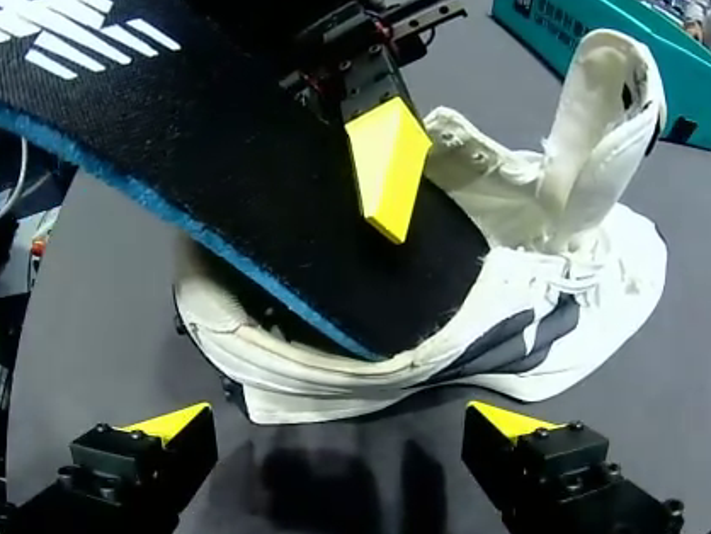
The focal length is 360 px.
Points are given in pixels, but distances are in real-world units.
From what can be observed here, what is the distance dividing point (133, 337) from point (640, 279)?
31.7 cm

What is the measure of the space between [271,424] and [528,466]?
0.15 m

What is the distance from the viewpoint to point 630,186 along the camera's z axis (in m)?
0.28

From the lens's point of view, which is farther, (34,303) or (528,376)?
(34,303)

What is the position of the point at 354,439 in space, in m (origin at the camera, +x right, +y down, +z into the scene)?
(0.000, 0.091, 0.175)

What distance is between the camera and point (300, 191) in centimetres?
9.1

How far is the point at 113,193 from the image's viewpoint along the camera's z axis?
0.28 metres

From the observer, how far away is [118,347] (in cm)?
19.9

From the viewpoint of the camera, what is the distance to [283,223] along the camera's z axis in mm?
85

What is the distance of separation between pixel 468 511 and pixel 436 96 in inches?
14.25

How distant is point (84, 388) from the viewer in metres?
0.18

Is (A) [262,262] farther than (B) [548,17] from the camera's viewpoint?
No

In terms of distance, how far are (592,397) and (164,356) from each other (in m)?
0.27

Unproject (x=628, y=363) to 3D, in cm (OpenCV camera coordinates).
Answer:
(19.0, 6.4, 19.0)

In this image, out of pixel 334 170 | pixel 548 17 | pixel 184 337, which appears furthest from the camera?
pixel 548 17

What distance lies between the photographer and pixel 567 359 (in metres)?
0.16

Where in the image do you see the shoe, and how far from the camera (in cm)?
[536, 281], 11.5 cm

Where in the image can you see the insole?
[181, 145]

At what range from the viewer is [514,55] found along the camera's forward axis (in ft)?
1.37
